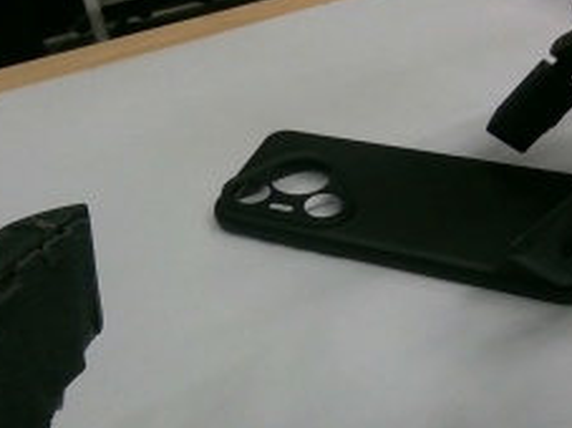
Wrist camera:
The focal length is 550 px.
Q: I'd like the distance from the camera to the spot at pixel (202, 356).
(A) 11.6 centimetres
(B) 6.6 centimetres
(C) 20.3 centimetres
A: C
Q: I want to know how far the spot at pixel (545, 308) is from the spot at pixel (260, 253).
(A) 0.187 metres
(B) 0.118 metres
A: B
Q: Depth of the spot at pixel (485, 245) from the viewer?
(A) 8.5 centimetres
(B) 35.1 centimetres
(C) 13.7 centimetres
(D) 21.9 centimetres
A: D
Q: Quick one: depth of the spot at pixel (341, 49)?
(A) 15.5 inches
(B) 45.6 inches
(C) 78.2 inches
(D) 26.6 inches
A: A
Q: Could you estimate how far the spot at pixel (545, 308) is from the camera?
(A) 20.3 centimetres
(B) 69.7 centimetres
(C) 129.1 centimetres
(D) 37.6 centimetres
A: A
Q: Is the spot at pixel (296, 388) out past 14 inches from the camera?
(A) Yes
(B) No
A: B
